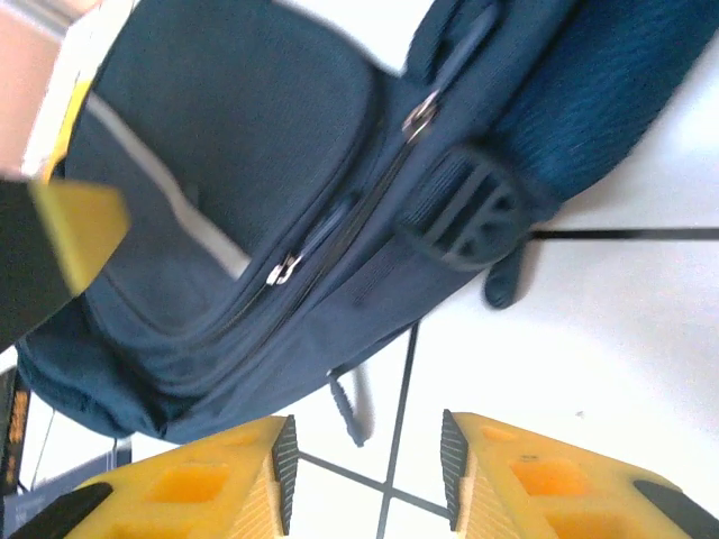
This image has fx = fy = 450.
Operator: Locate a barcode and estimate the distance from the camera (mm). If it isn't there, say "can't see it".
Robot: can't see it
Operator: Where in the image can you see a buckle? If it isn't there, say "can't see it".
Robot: (466, 213)
